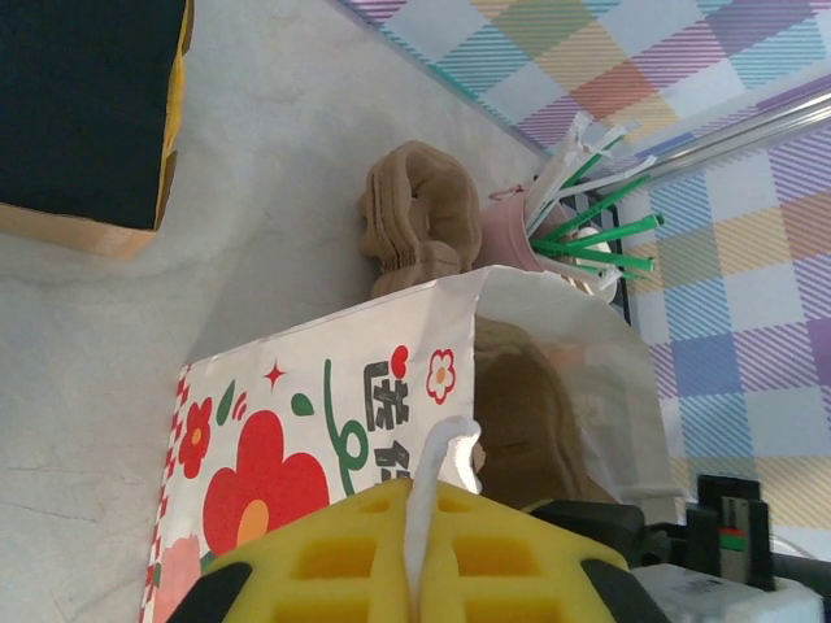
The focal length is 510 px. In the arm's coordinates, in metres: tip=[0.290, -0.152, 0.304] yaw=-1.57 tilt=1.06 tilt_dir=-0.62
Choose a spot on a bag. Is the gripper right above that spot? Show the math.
Bag: at (292, 421)
Spot straight below the gripper: (46, 497)
Error right in the picture: about 0.038 m
Error up in the picture: about 0.028 m
Picture right, in the arm's axes = (cos(yaw), sin(yaw)) = (cos(-1.57), sin(-1.57)) = (0.001, -1.000)
Picture up, in the arm's axes = (-sin(yaw), cos(yaw)) = (1.000, 0.001)
Move = error right * picture right + error up * picture up = 0.038 * (0.001, -1.000) + 0.028 * (1.000, 0.001) = (0.028, -0.038) m
Target = tip + move = (0.290, -0.152) + (0.028, -0.038) = (0.318, -0.190) m
Length of the move = sqrt(0.028^2 + (-0.038)^2) = 0.047 m
Lined up (within 0.02 m)? 0.047 >= 0.02, so no
